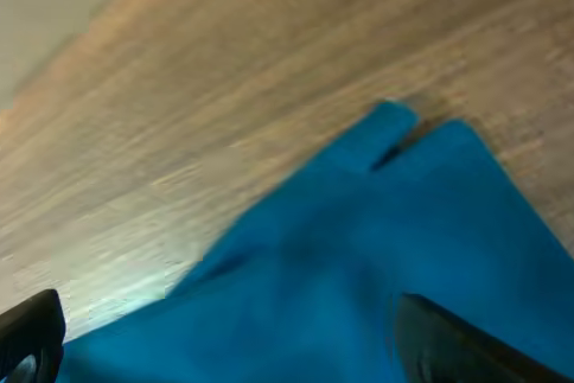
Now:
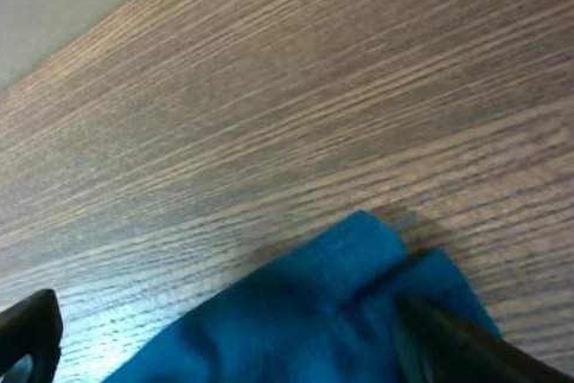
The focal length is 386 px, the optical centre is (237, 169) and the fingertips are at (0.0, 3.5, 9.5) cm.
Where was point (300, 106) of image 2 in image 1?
[318, 35]
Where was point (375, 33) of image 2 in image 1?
out of view
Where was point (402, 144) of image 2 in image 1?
[406, 51]
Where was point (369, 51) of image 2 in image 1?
out of view
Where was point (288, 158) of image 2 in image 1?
[313, 78]
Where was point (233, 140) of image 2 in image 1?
[262, 73]
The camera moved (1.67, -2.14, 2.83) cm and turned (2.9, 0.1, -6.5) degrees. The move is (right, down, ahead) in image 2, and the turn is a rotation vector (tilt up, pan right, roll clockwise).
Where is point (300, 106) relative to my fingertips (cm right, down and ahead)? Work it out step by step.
In image 1: (318, 35)
Lens distortion: small
With the camera's turn undone = (318, 35) rotated by (-2.9, -0.1, 6.5) degrees = (329, 66)
Disparity in y = 66 - 106 = -40 px
Pixels from centre = 66 - 169 = -103 px
Depth = (focal length × move down - pixels from centre × move ahead) / disparity = (386 × (-2.14) - (-103) × 2.83) / (-40) = (-826.04 - (-291.49)) / (-40) = -534.55 / (-40) = 13.4 cm
Right of the camera = (x - centre x) × depth / focal length = (300 - 237) × 13.4 / 386 = 2.2 cm
Down from the camera = (y - centre y) × depth / focal length = (106 - 169) × 13.4 / 386 = -2.2 cm
From the fingertips = (right, down, depth) - fingertips = (2.2, -2.2, 13.4) - (0.0, 3.5, 9.5) = (2.2, -5.7, 3.9) cm
Is that point where the fingertips would close? no
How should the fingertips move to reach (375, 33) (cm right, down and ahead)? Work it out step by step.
In image 1: out of view, so can't triangulate
Depth ≈ 12.8 cm
Right of the camera = (x - centre x) × depth / focal length = (375 - 237) × 12.8 / 386 = 4.6 cm
Down from the camera = (y - centre y) × depth / focal length = (33 - 169) × 12.8 / 386 = -4.5 cm
From the fingertips = (right, down, depth) - fingertips = (4.6, -4.5, 12.8) - (0.0, 3.5, 9.5) = (4.6, -8.0, 3.3) cm
Is that point where the fingertips would close? no
